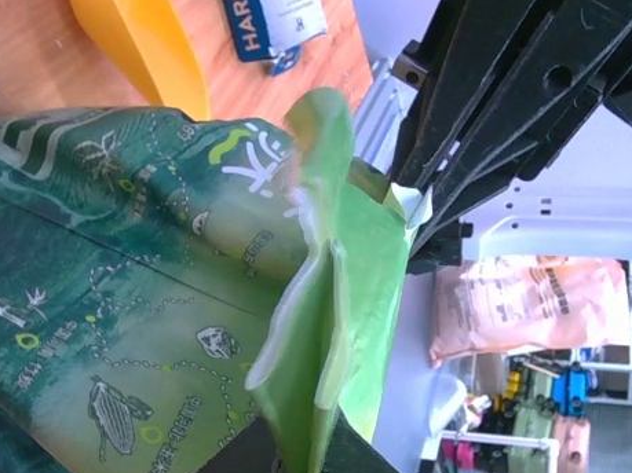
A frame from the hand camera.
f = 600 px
the yellow scoop seen at [112, 19] or the green pouch seen at [112, 288] closer to fingers
A: the green pouch
B: the yellow scoop
Answer:
A: the green pouch
